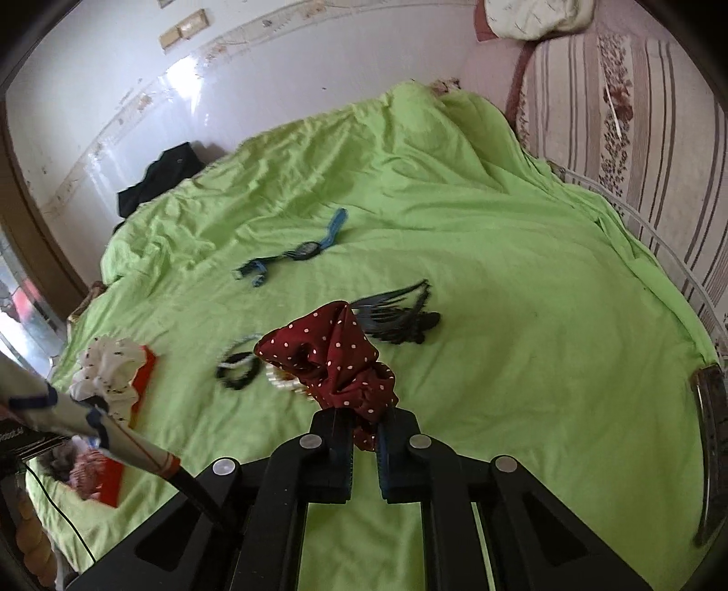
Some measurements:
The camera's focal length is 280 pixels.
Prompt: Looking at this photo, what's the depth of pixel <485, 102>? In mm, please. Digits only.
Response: 403

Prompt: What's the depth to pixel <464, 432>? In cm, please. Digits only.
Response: 17.9

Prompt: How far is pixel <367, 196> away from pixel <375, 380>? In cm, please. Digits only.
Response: 40.3

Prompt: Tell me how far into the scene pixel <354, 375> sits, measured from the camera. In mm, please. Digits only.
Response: 102

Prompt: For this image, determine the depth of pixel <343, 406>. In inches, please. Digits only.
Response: 3.6

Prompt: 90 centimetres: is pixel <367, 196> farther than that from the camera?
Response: Nope

